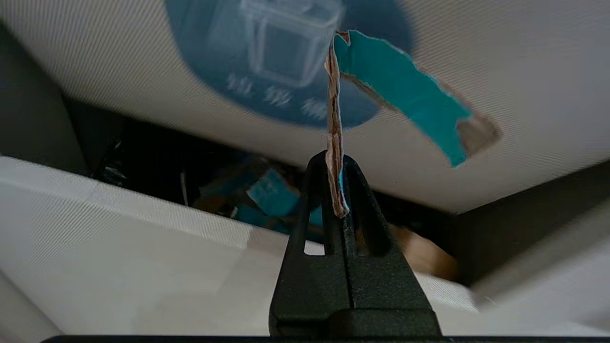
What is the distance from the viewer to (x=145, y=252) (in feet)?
0.607

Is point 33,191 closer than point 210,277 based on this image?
Yes

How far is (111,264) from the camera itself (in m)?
0.199

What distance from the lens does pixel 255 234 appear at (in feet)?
0.592

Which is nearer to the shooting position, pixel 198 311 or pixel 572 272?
pixel 572 272

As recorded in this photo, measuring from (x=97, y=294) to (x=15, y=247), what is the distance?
7.0 cm

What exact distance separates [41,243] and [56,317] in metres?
0.155

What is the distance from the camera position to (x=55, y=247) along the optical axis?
0.614 ft

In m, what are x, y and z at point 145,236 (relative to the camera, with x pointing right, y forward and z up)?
(-0.088, 0.173, -0.034)

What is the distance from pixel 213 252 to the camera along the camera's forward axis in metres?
0.180

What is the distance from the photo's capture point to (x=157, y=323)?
277mm

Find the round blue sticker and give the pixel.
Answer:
[267,57]

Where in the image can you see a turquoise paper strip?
(405, 90)

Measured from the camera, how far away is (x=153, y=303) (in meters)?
0.243

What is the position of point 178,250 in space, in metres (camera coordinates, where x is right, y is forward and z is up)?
(-0.073, 0.181, -0.044)

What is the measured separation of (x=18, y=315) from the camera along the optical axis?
0.941ft

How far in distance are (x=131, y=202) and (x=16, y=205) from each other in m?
0.057

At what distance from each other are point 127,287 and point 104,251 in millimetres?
52
